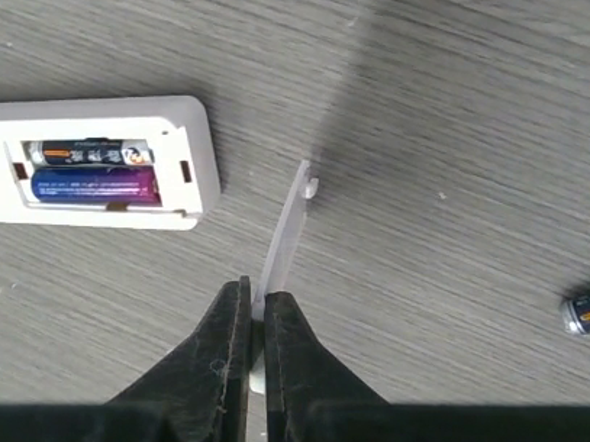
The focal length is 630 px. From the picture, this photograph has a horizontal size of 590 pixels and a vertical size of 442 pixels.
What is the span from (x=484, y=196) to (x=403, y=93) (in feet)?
0.119

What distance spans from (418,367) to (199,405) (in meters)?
0.143

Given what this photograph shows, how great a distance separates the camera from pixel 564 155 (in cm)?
16.2

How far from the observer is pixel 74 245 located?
0.749ft

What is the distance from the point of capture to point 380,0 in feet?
0.515

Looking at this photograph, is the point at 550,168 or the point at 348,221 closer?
the point at 550,168

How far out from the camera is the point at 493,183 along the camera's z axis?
17.2 centimetres

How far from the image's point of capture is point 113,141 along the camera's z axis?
17.8 cm

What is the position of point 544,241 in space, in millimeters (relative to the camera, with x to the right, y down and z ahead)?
(69, 6, 175)

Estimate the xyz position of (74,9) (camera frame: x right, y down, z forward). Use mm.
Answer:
(-65, -62, 182)

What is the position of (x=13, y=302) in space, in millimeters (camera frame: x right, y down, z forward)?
(-116, 34, 254)

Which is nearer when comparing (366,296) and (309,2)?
(309,2)

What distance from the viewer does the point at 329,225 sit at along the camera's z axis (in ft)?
0.631

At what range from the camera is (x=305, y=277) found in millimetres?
205

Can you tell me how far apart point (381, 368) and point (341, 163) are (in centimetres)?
7.6

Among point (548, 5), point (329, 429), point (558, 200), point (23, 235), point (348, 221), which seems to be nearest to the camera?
point (329, 429)

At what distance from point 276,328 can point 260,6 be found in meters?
0.093

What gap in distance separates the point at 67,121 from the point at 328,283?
0.308 feet

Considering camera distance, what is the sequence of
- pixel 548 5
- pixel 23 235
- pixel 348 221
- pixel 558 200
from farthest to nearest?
1. pixel 23 235
2. pixel 348 221
3. pixel 558 200
4. pixel 548 5

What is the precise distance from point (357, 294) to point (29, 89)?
12.5 cm

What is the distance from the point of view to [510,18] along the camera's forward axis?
151mm

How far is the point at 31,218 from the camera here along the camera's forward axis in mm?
199

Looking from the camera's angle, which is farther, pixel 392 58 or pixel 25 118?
pixel 25 118
